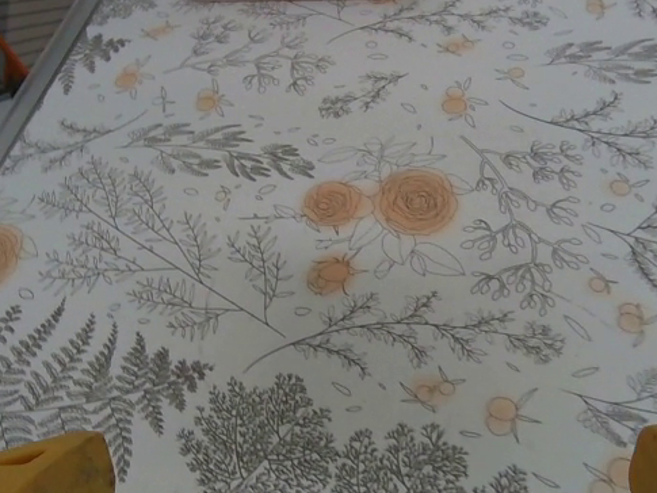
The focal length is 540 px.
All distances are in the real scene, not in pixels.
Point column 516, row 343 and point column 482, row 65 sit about 166 millimeters from each other.
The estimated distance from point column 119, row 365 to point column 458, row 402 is 145 millimeters.
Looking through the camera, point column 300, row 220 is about 262 millimeters away.
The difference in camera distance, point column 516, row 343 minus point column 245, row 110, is -89 millimeters.
